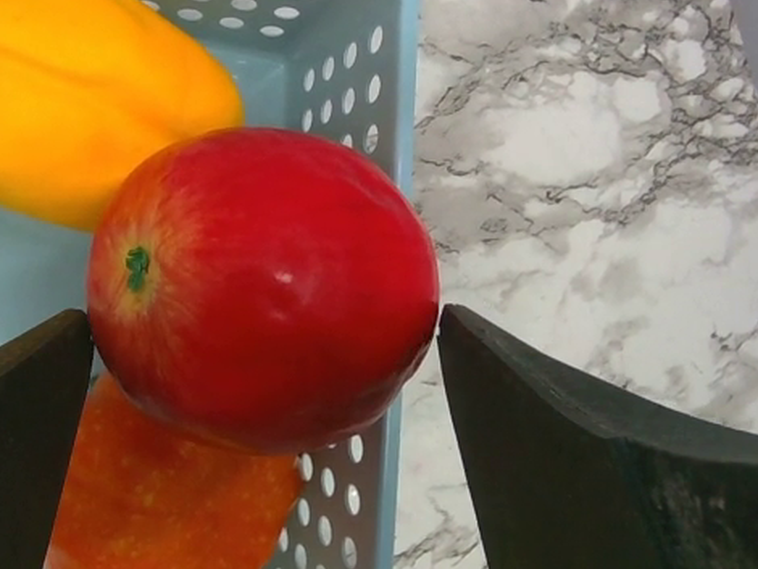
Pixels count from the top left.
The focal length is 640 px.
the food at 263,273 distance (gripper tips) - 3.5 centimetres
